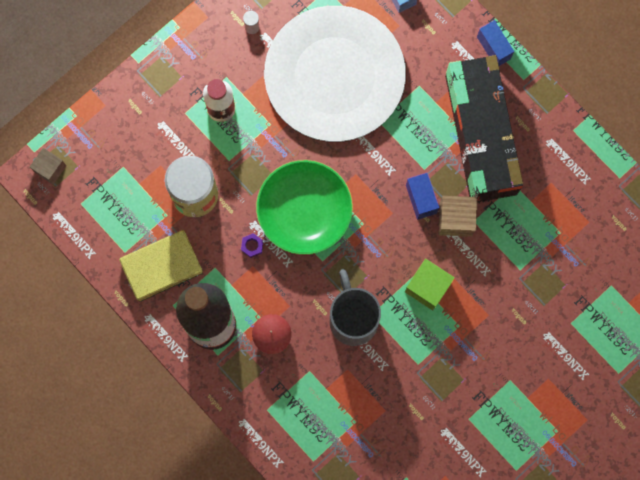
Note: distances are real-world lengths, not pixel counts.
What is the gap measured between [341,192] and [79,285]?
3.455 ft

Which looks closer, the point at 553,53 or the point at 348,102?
the point at 348,102

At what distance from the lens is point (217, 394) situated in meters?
2.15

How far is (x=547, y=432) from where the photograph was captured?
7.033ft

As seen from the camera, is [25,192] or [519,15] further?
[519,15]

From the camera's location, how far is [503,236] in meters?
2.20

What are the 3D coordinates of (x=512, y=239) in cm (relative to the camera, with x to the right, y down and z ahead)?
(30.3, -0.1, 219.9)

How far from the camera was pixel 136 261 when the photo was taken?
216.3cm

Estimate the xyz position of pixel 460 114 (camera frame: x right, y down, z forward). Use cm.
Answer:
(21.7, -19.4, 216.2)

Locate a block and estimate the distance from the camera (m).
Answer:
(422, 196), 2.162 m

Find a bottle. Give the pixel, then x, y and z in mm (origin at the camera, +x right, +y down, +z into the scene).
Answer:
(219,100), at (-154, -214, 2144)

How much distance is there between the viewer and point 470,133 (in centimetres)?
215.6

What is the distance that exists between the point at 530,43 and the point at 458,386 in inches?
48.92

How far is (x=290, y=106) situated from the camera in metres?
2.22

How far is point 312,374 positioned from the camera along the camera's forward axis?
7.083 ft

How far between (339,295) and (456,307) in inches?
8.25

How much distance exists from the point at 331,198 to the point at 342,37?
267 mm

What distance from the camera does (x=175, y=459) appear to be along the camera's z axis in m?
3.00

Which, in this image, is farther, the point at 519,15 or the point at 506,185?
the point at 519,15
